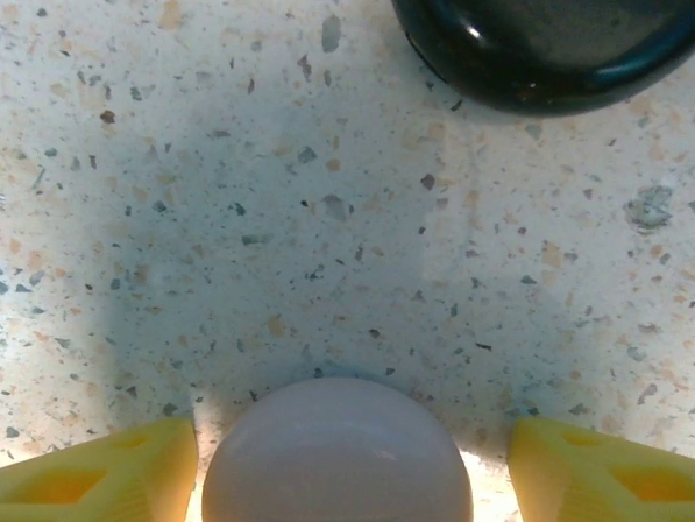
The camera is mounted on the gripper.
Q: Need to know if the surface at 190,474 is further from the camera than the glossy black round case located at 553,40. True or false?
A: true
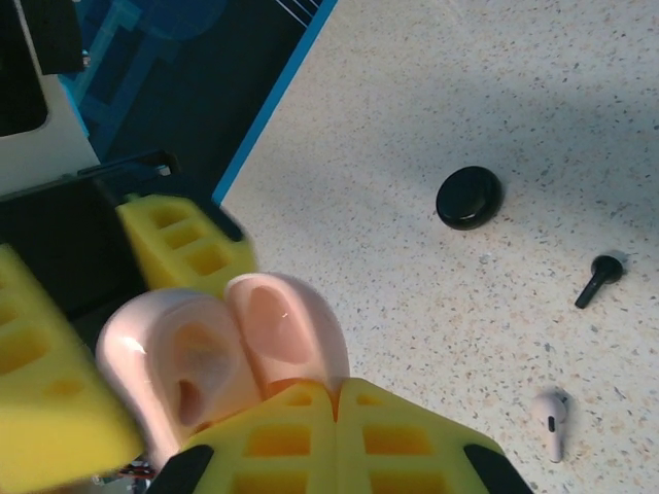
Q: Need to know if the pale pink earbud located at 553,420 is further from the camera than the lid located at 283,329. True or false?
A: true
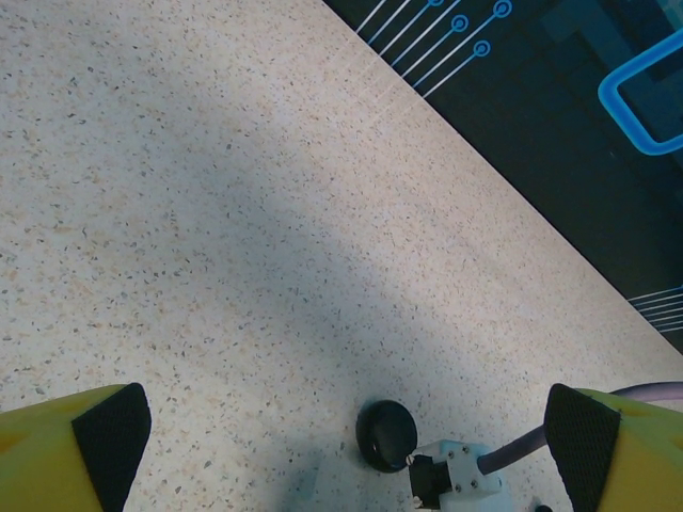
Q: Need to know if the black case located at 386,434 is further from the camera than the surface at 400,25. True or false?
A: false
